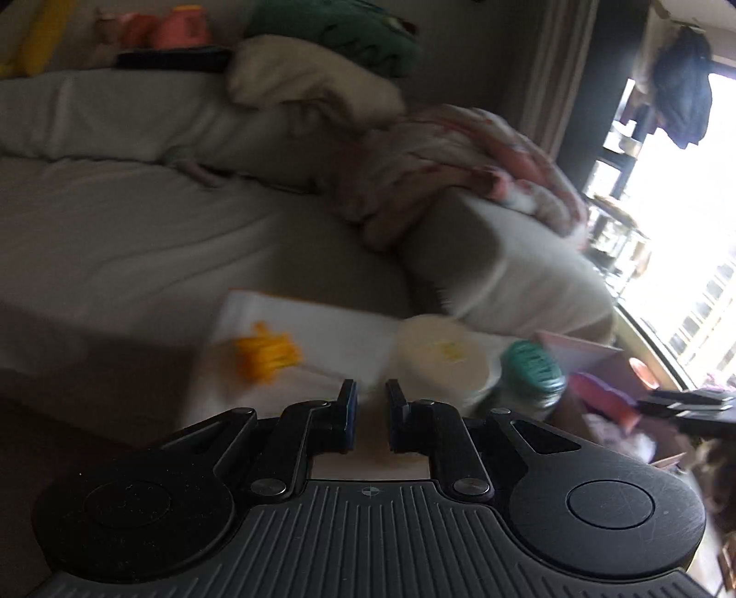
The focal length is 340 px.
larger camera distance the blurred cream lid or the point at (x=103, y=349) ... the point at (x=103, y=349)
the point at (x=446, y=418)-the point at (x=636, y=304) closer to camera ... the point at (x=446, y=418)
